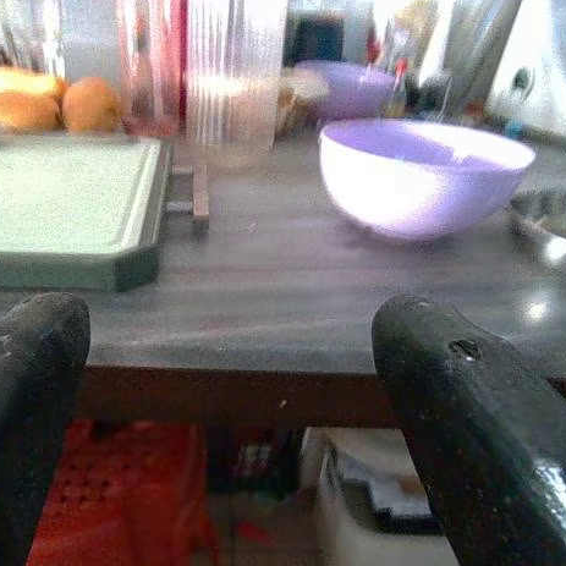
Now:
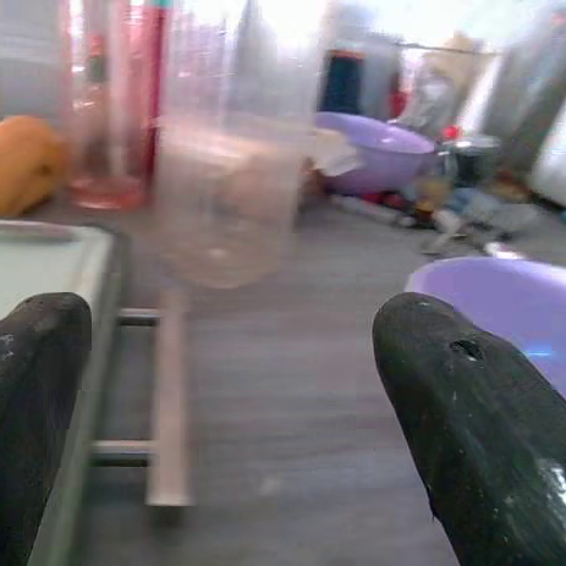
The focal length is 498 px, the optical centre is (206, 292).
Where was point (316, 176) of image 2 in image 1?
[298, 103]
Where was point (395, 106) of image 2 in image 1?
[372, 53]
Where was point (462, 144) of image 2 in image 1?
[423, 78]
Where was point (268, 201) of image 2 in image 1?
[256, 108]
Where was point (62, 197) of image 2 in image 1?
[123, 130]
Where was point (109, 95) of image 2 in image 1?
[152, 56]
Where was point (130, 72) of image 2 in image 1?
[165, 38]
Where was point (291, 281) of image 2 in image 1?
[277, 164]
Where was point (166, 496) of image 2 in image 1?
[199, 220]
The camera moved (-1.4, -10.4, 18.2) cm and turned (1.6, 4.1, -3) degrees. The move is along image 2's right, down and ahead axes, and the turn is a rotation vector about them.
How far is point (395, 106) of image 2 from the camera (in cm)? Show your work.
Match in image 1: (372, 53)
Lens distortion: small
With the camera's turn undone = (372, 53) rotated by (-1.6, -4.1, 3) degrees = (343, 83)
Disparity in x = 343 − 395 = -52 px
Pixels from centre = 343 − 206 = 137 px
Depth = (focal length × move right − pixels from centre × move ahead) / disparity = (498 × (-1.4) − 137 × 18.2) / (-52) = (-697.2 − 2493.4) / (-52) = -3190.6 / (-52) = 61.4 cm
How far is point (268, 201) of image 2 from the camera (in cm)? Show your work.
Match in image 1: (256, 108)
Lens distortion: small
With the camera's turn undone = (256, 108) rotated by (-1.6, -4.1, 3) degrees = (229, 126)
Disparity in y = 126 − 201 = -75 px
Pixels from centre = 126 − 292 = -166 px
Depth = (focal length × move down − pixels from centre × move ahead) / disparity = (498 × (-10.4) − (-166) × 18.2) / (-75) = (-5179.2 − (-3021.2)) / (-75) = -2158 / (-75) = 28.8 cm
